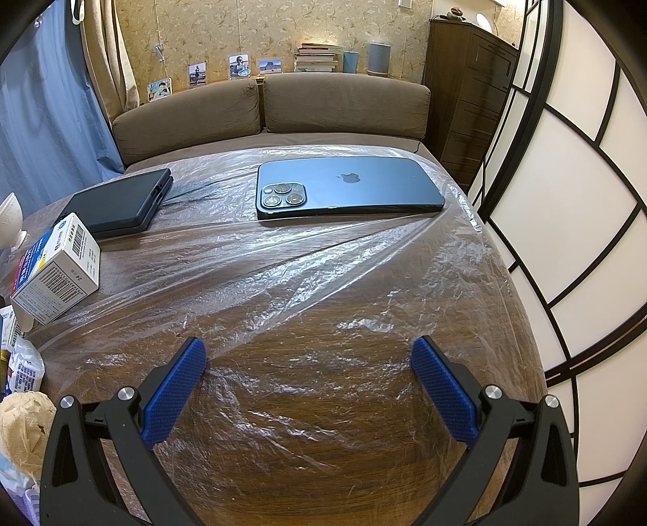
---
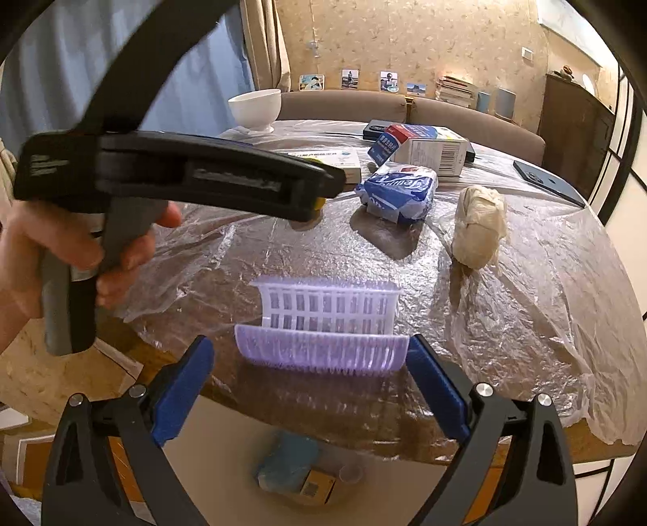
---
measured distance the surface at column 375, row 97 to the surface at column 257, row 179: 152.9 cm
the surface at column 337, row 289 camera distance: 11.2 cm
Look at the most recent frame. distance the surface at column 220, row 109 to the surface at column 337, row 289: 138.1 cm
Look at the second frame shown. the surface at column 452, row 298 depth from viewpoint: 13.6 cm
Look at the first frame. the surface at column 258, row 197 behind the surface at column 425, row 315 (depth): 4.2 cm
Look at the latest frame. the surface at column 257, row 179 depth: 8.1 cm
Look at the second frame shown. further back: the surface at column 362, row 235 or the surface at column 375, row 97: the surface at column 375, row 97
